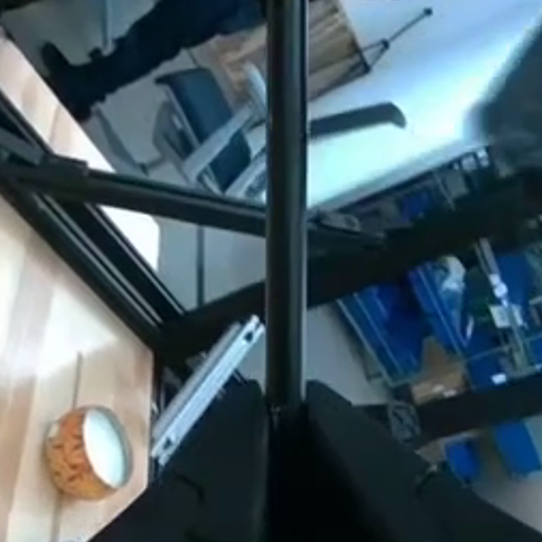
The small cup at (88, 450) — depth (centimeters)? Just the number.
44.4
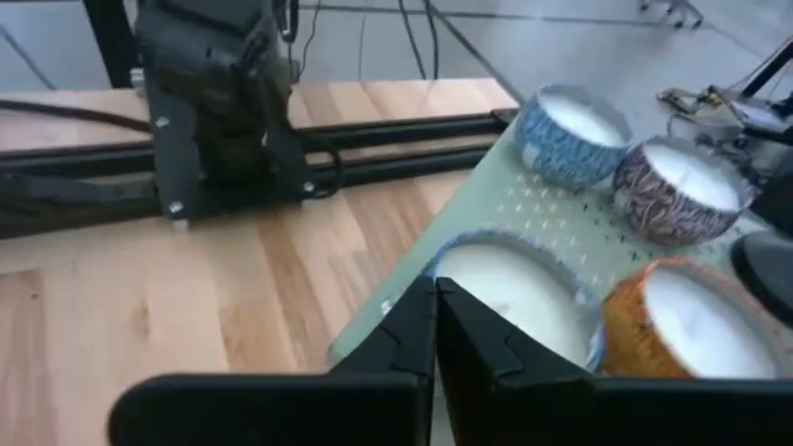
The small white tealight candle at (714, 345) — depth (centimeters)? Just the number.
13.8
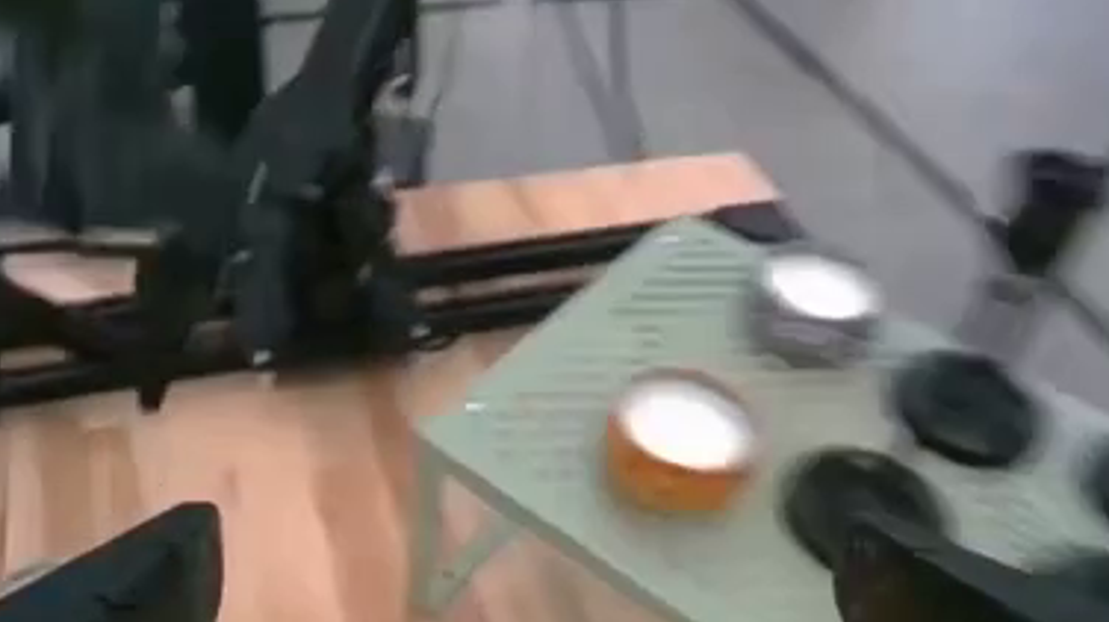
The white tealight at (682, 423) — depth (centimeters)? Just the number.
39.0
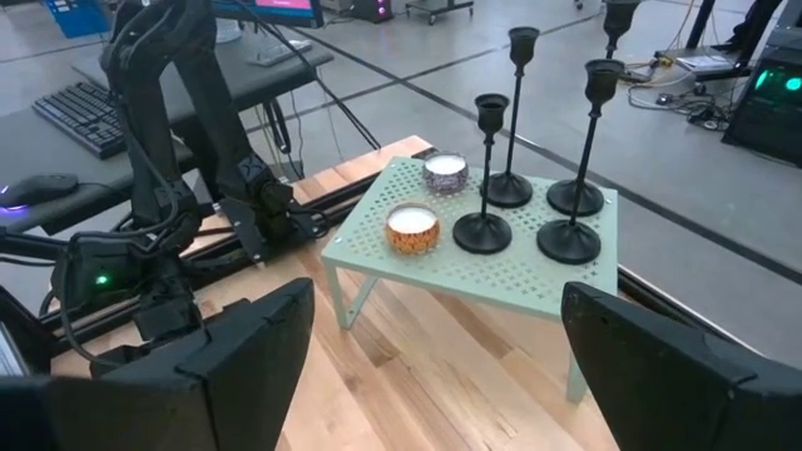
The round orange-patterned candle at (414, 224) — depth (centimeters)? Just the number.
46.0
